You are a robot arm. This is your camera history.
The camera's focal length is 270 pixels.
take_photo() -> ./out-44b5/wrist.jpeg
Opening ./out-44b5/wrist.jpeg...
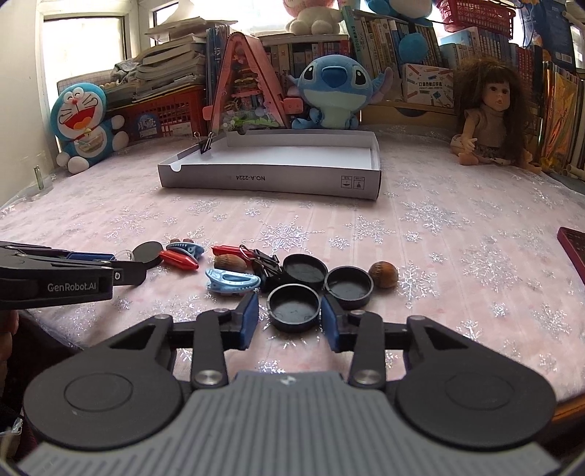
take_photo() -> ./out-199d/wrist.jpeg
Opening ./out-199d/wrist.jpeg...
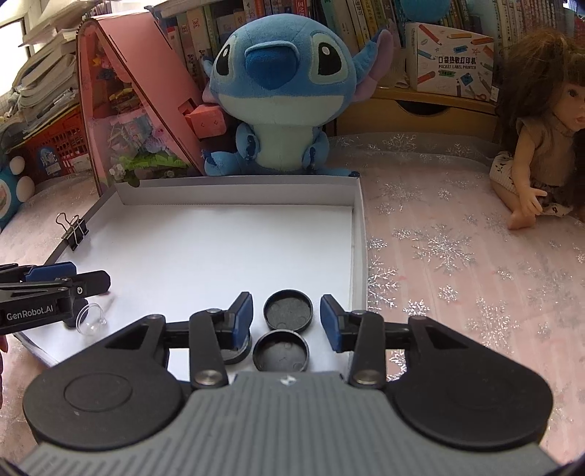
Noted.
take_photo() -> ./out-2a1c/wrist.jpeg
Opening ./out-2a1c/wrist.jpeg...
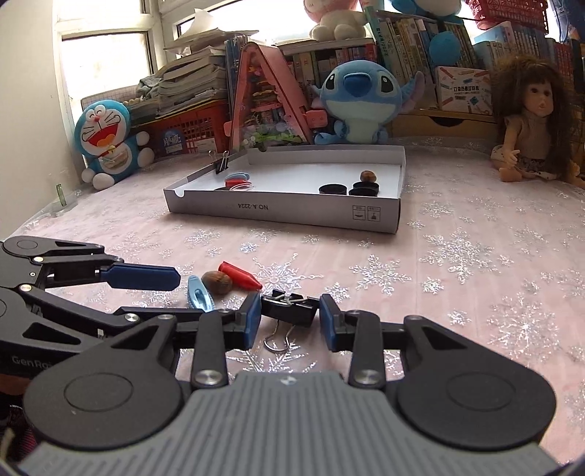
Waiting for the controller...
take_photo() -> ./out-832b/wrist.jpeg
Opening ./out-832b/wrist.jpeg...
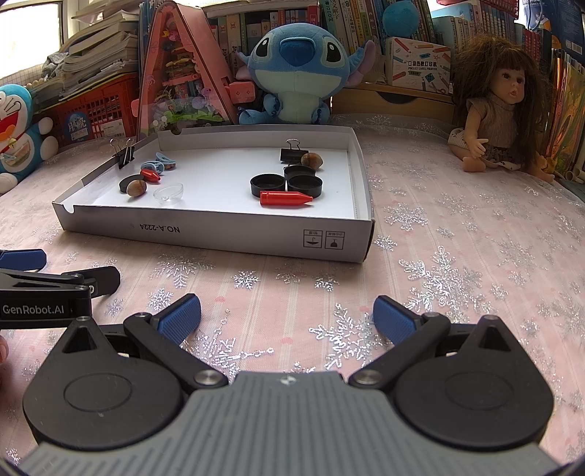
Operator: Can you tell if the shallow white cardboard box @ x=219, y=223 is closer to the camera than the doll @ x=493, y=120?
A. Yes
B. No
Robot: A. Yes
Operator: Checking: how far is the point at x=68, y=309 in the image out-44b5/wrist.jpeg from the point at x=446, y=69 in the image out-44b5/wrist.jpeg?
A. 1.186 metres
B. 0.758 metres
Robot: B. 0.758 metres
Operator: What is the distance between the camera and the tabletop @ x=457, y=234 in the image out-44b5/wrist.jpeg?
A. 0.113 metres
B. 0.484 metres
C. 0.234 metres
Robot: C. 0.234 metres
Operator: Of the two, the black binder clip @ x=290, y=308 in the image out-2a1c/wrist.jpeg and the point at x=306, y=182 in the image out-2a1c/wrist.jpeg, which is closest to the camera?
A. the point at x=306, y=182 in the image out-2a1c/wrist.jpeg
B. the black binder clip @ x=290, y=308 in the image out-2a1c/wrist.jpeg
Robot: B. the black binder clip @ x=290, y=308 in the image out-2a1c/wrist.jpeg
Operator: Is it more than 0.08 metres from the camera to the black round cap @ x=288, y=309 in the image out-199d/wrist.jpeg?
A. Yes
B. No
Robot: A. Yes
